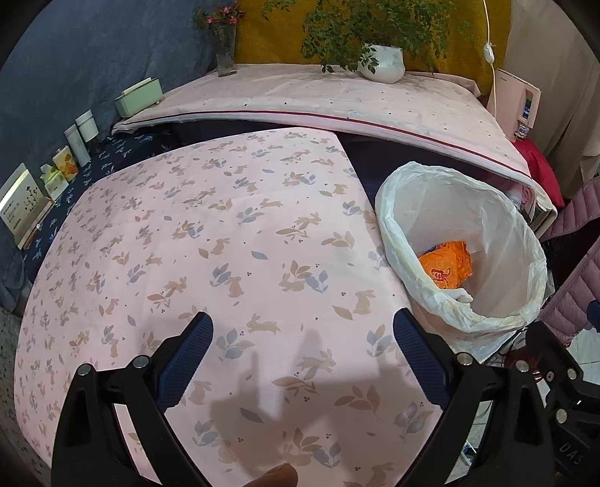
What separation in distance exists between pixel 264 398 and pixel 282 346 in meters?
0.05

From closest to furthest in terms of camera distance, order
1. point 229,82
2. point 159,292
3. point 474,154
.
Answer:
point 159,292 < point 474,154 < point 229,82

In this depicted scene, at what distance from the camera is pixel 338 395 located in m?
0.15

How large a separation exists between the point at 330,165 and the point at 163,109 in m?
0.63

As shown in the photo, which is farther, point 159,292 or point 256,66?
point 256,66

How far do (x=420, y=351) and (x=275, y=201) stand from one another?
0.816 feet

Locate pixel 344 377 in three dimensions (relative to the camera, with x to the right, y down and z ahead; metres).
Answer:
(0.035, 0.105, 0.160)

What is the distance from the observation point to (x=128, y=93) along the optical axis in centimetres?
57.2

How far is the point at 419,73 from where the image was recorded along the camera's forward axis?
69.2 centimetres

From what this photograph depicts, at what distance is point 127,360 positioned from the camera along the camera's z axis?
0.17 metres

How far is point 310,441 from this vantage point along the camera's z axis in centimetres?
12.9

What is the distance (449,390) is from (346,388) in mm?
118

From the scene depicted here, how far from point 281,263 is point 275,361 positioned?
97 millimetres

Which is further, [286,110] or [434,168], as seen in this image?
[286,110]

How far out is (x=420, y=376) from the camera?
7.6cm

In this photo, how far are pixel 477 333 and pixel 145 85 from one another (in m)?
1.14

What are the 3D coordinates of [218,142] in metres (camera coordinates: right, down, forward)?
(-0.167, -0.208, 0.429)

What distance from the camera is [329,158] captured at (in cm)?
35.0

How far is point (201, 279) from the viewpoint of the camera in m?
0.23

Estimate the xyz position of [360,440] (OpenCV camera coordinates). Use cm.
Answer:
(4.6, 14.9, 12.4)

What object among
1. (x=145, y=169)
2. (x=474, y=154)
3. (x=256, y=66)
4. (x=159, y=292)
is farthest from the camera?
(x=256, y=66)

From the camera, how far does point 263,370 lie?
0.17m

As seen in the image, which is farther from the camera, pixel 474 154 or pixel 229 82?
pixel 229 82
